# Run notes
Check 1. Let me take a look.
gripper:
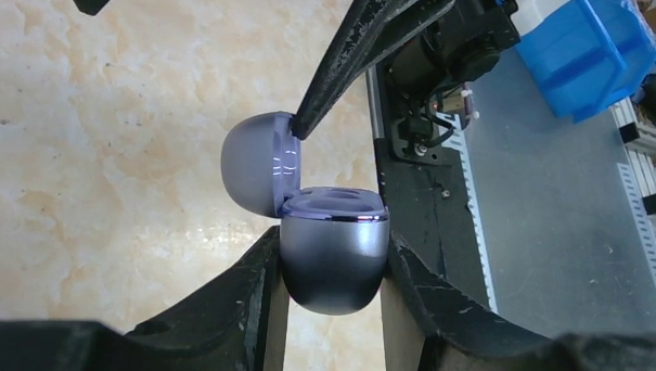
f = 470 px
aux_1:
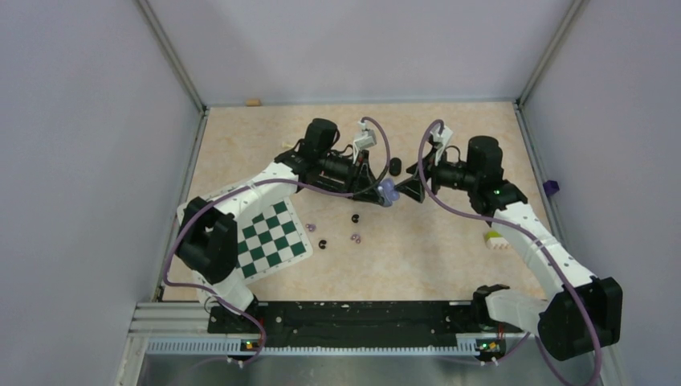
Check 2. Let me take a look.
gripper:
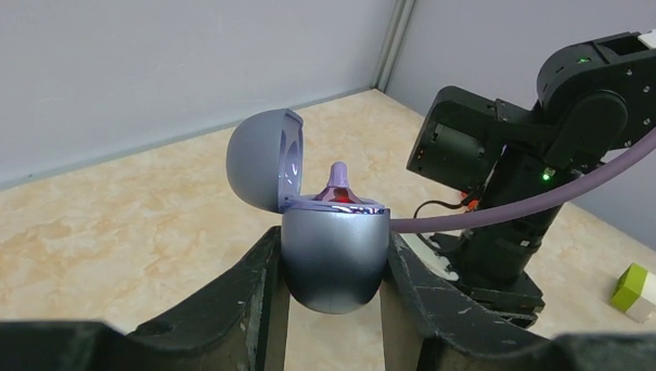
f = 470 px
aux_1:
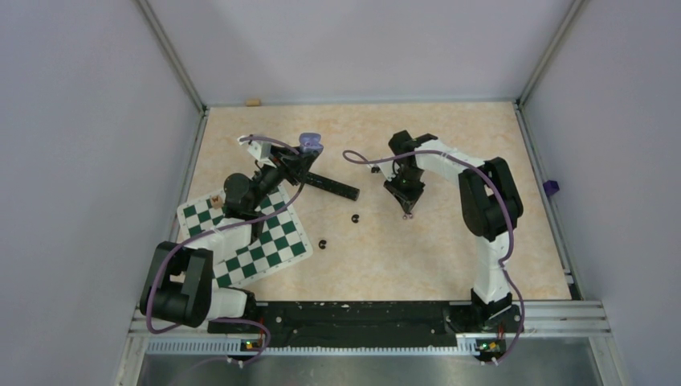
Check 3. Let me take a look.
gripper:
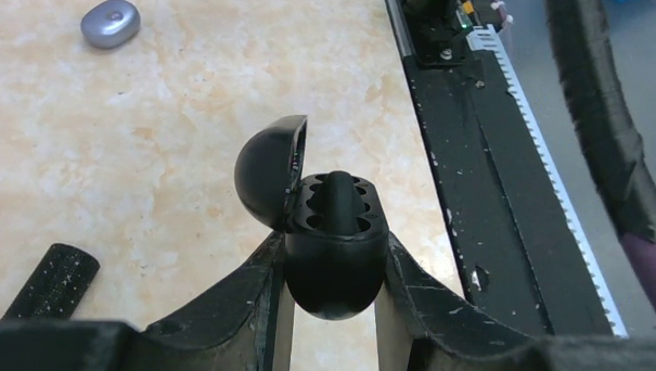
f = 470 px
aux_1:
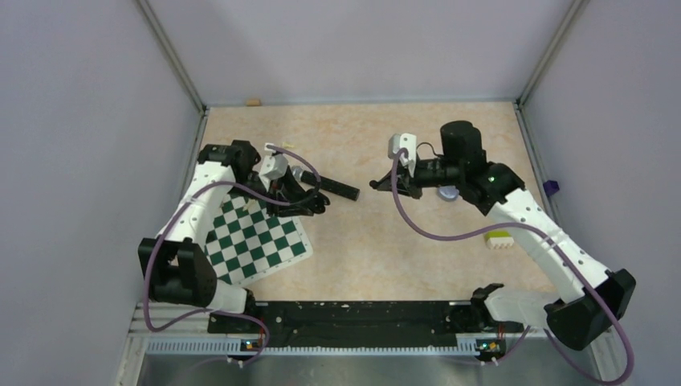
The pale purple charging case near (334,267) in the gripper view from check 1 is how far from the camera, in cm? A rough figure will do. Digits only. 11
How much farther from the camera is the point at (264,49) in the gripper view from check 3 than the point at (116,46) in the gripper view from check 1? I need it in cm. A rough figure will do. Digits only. 16
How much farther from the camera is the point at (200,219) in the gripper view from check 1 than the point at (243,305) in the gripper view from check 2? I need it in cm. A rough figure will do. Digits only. 26
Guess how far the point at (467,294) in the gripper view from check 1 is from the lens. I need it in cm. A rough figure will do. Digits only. 46
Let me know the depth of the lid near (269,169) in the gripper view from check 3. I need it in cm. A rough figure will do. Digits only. 10
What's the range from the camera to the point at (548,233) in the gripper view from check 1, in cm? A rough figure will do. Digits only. 57
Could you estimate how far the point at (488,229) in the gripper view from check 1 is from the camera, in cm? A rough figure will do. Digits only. 51
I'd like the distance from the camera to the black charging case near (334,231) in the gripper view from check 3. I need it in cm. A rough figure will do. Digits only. 10
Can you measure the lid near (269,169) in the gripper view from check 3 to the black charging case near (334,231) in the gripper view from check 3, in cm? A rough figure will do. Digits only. 2
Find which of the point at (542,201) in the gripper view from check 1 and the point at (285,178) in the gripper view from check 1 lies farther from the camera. point at (542,201) in the gripper view from check 1
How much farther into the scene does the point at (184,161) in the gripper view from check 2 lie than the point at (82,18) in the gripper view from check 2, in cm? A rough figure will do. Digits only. 10
